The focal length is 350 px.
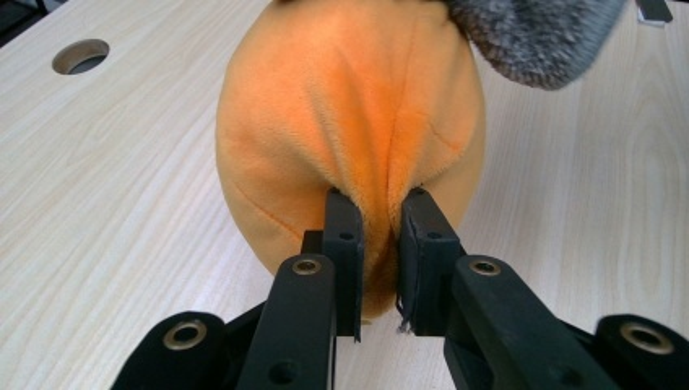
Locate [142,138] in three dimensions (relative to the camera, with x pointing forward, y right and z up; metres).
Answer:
(0.261, -0.151, 0.042)

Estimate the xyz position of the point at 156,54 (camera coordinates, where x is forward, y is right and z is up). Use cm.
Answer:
(31.3, -16.8, 12.6)

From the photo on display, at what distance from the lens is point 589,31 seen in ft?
0.336

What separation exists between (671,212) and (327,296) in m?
0.248

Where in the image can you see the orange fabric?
[350, 122]

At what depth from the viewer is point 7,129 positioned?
274 mm

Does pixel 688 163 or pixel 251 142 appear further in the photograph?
pixel 688 163

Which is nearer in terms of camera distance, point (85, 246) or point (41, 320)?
point (41, 320)

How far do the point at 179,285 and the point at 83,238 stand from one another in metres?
0.076

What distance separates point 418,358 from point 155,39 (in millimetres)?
344

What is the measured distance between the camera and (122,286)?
202mm

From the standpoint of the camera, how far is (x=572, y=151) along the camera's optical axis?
0.777 feet

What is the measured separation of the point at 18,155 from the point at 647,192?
1.419ft

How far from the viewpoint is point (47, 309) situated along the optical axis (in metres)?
0.197

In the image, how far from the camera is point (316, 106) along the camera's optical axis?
8.7 centimetres

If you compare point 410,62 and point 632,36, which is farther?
point 632,36

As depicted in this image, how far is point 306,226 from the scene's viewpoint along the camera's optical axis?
10.7cm

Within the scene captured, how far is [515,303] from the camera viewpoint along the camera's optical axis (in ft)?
0.199
